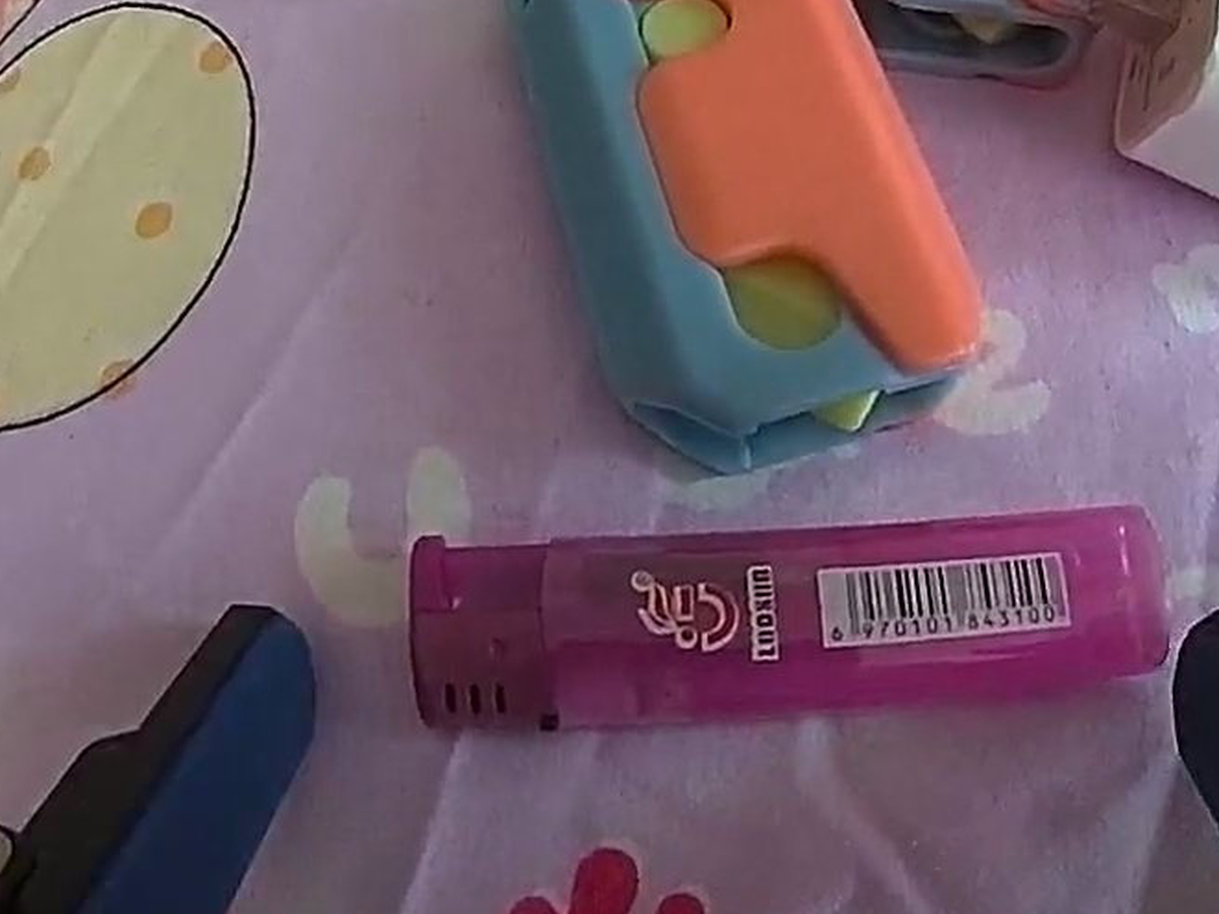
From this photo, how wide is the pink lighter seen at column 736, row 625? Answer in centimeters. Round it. Roughly 2 centimeters.
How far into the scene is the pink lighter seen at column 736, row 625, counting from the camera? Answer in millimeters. Roughly 109 millimeters.
